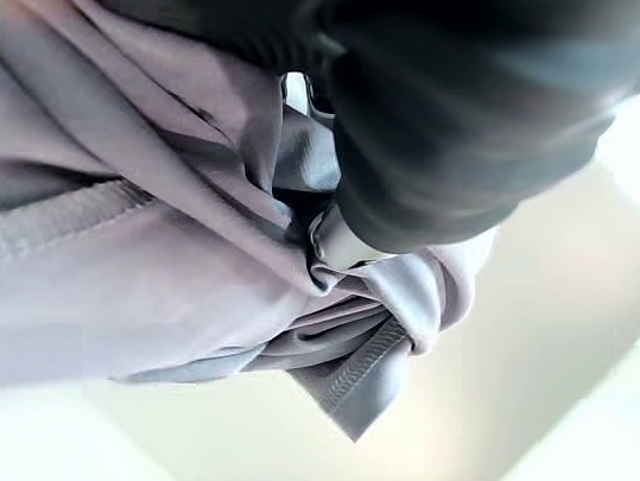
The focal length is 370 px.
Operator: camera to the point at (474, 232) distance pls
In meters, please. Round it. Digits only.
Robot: 0.09
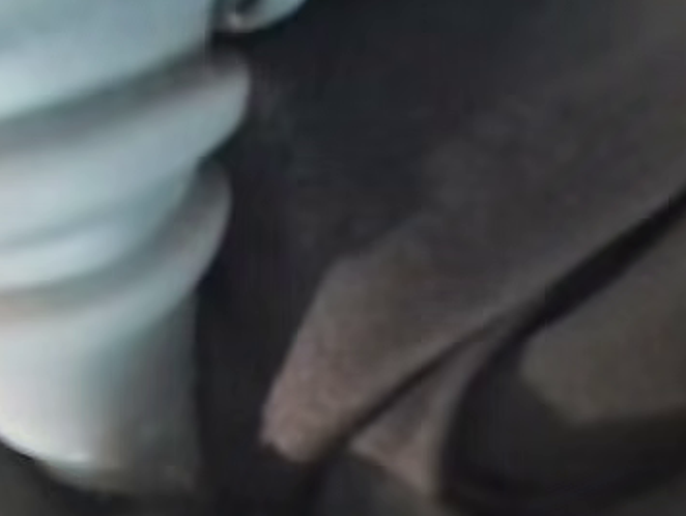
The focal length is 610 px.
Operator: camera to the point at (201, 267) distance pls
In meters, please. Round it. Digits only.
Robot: 0.07
